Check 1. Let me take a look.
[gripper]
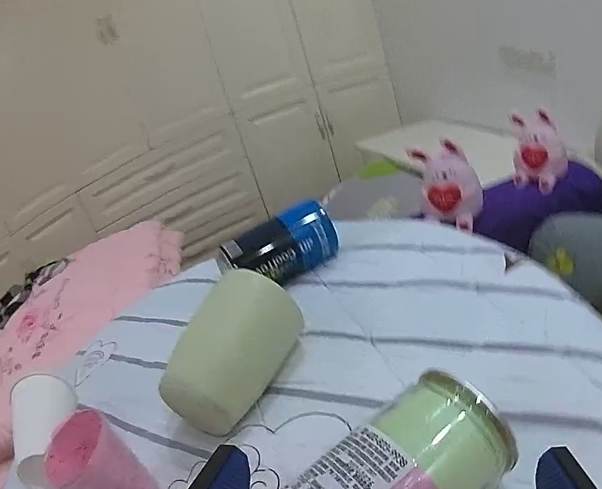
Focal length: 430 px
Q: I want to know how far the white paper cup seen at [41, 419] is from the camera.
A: 284 millimeters.
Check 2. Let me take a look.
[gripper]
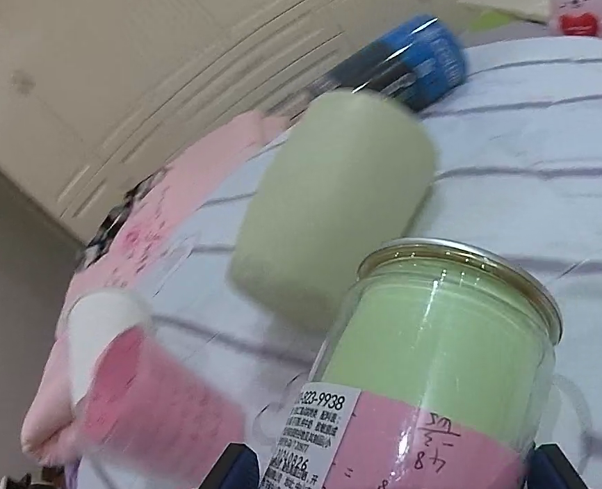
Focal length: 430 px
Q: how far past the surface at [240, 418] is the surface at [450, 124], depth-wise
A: 65 millimeters.
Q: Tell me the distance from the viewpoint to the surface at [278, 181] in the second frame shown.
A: 196 millimeters.
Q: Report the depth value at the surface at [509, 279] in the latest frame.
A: 94 millimeters.
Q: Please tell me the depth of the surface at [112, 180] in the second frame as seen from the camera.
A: 1891 millimeters.
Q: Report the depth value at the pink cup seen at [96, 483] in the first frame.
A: 202 millimeters.
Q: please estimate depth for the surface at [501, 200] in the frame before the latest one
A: 710 millimeters.
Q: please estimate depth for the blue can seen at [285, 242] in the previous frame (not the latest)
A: 399 millimeters.
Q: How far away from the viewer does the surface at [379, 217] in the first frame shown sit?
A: 1161 millimeters.
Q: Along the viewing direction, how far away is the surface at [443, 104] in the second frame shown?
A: 282 millimeters.
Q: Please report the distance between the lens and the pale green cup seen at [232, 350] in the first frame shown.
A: 273 millimeters.
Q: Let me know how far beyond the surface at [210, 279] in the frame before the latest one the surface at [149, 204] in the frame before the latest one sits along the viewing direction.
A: 1384 millimeters.
